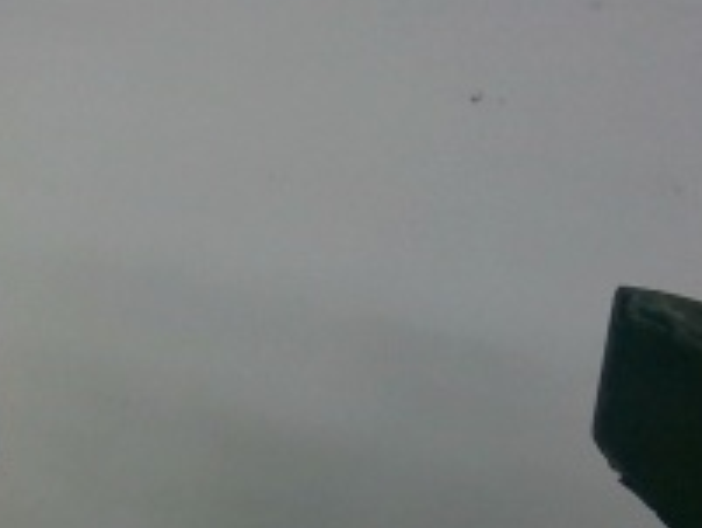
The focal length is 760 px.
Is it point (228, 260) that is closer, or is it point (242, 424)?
point (242, 424)

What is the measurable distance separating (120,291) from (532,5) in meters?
0.14

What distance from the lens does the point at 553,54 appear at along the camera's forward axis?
21.8 centimetres

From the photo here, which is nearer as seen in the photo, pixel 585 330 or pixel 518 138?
pixel 585 330

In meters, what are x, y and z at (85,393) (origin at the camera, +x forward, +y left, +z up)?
(0.150, 0.055, -0.027)

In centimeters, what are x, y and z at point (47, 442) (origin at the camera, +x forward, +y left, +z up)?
(14.3, 6.1, -3.6)

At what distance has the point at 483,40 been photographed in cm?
21.9

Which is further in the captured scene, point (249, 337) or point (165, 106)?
point (165, 106)

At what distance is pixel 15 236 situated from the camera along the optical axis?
17.1 centimetres

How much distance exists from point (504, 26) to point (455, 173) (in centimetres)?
5.8

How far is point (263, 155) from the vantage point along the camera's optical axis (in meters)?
0.19

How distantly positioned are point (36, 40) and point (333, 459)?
0.15 meters

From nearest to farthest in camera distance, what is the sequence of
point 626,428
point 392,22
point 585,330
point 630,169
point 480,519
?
point 626,428 → point 480,519 → point 585,330 → point 630,169 → point 392,22

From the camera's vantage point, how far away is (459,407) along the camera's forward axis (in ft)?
0.51

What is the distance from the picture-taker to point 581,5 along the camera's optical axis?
0.756ft

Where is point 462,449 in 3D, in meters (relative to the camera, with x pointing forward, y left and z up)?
(0.151, -0.021, -0.036)

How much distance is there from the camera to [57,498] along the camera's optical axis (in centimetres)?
13.7

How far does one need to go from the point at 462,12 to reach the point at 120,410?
150 mm

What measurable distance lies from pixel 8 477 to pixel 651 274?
5.58 inches

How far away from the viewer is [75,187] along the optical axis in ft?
0.59

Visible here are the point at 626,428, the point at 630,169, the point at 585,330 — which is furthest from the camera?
the point at 630,169

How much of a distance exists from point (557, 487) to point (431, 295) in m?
0.05

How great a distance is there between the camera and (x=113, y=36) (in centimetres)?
21.4
